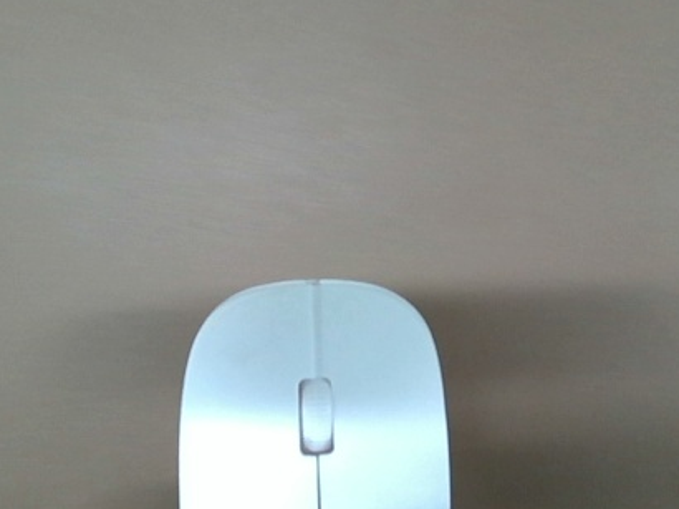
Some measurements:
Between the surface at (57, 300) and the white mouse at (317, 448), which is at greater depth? My answer is the surface at (57, 300).
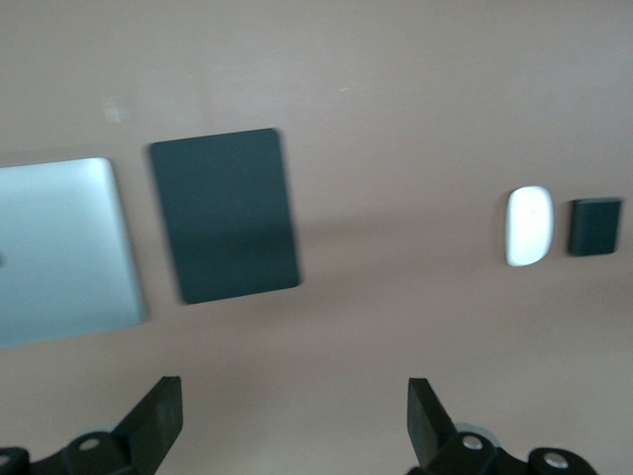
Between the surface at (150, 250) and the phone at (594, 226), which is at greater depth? My answer is the phone at (594, 226).
